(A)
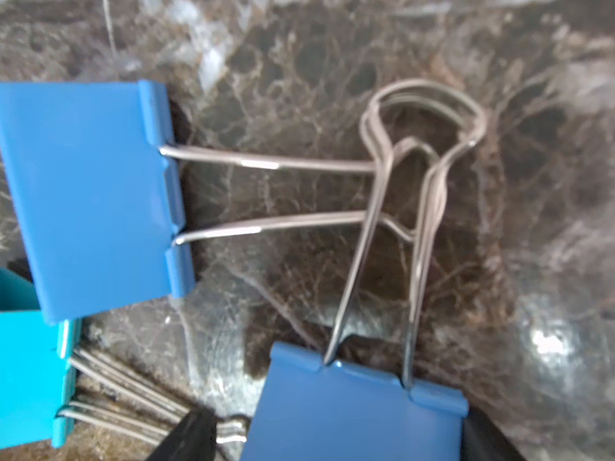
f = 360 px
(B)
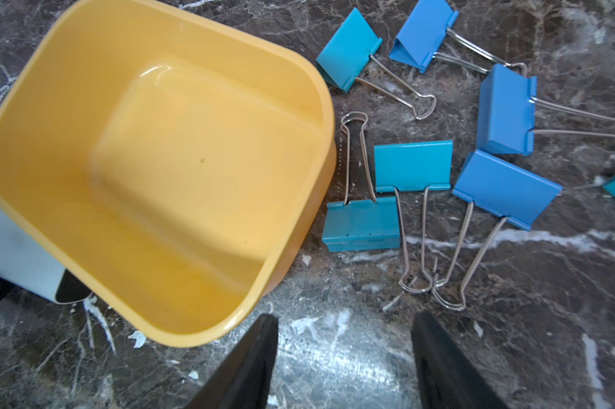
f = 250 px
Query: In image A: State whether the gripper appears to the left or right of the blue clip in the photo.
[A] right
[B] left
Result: A
